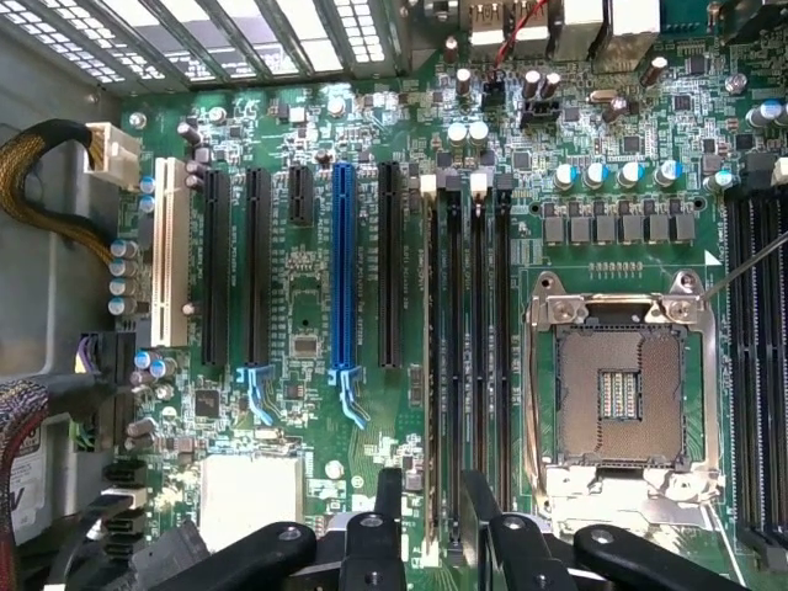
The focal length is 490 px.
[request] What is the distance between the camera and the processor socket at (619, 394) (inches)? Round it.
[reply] Close to 8 in.
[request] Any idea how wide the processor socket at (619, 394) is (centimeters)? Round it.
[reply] I'd estimate 5 cm.
